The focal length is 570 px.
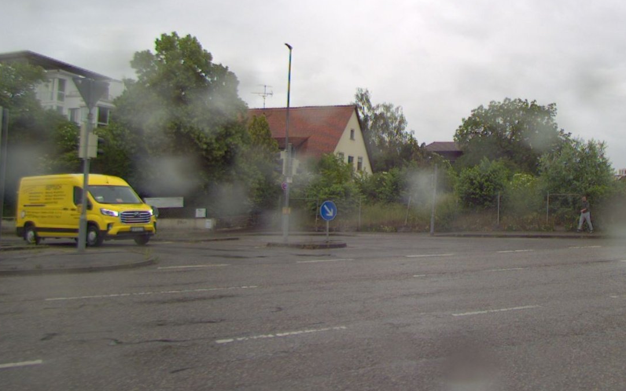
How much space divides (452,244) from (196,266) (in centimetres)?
740

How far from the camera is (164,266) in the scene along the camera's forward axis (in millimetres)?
11311

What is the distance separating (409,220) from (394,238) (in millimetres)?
11171

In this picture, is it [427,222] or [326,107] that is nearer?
[427,222]

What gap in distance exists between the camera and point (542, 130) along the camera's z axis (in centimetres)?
6353

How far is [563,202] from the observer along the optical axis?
26.2 m

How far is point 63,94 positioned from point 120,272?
196 ft

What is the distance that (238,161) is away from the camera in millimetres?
37579

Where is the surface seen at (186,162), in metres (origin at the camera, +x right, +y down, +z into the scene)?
(-7.37, -1.93, 35.71)

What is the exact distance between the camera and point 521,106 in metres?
66.1

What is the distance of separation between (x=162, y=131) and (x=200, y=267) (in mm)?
23168

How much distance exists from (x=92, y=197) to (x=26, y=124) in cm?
2353

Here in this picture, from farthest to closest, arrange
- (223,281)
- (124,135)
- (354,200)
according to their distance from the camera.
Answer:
(124,135) → (354,200) → (223,281)

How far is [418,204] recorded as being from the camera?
30.7 m

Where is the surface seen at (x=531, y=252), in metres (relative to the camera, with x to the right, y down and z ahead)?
(5.47, 1.38, 13.65)

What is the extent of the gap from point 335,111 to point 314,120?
7.20 feet

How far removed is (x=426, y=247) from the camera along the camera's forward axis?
14936mm

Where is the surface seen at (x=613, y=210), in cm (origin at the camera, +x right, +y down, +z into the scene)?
(1425, 70, 2527)

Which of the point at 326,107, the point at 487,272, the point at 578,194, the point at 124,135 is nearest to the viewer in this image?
the point at 487,272

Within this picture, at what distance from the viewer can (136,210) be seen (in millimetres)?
20409

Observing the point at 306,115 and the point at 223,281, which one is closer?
the point at 223,281

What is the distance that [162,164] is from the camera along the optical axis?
34.2 meters

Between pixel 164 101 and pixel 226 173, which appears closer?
pixel 164 101
